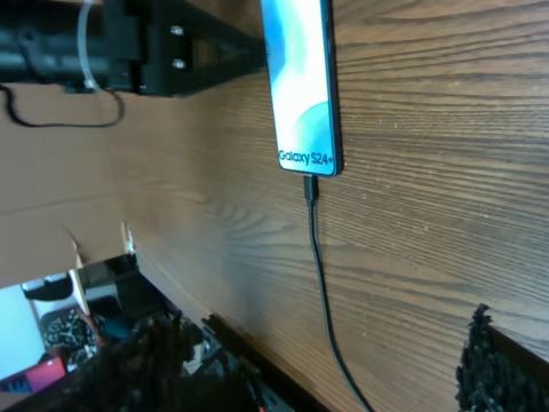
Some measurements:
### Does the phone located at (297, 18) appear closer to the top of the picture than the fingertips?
yes

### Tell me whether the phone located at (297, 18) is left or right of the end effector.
left

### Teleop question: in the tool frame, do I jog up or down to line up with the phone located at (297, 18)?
up

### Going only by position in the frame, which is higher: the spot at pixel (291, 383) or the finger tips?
the finger tips

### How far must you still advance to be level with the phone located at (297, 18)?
approximately 23.5 cm

